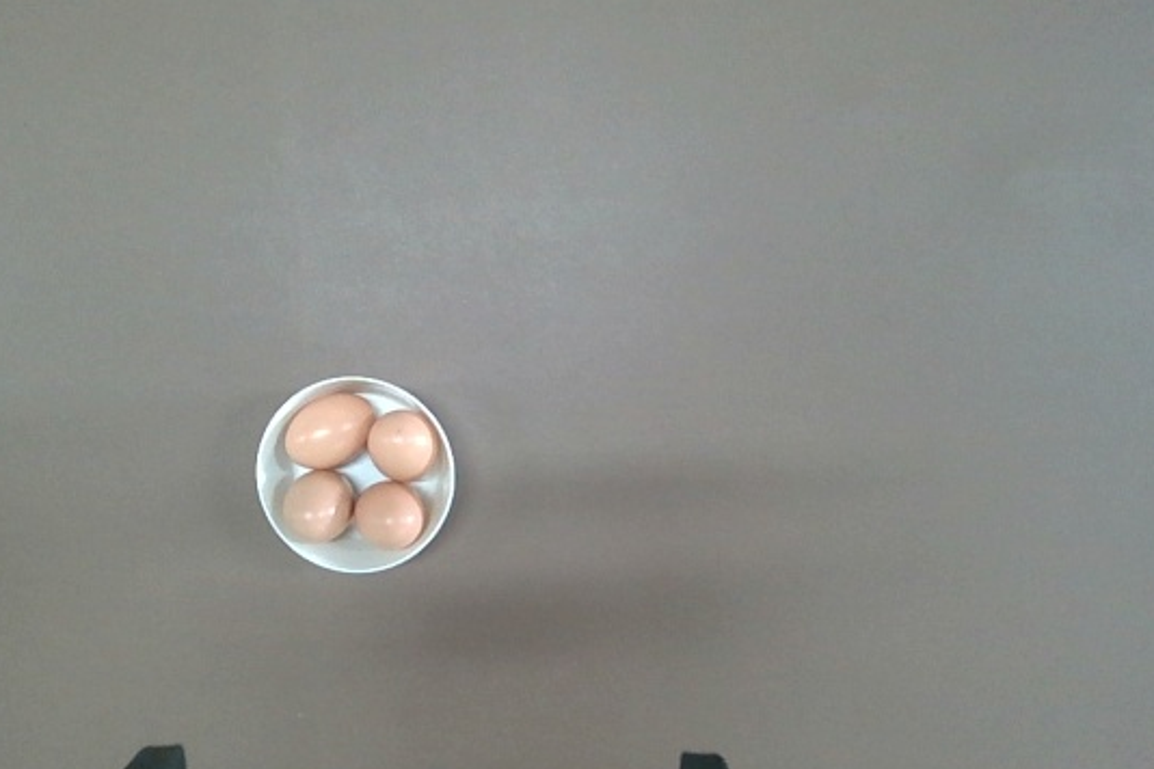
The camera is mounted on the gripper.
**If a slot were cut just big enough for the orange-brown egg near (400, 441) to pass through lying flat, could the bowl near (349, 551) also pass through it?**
no

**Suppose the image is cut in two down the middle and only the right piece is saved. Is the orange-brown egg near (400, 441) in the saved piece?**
no

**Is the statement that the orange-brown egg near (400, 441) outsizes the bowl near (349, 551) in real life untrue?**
yes

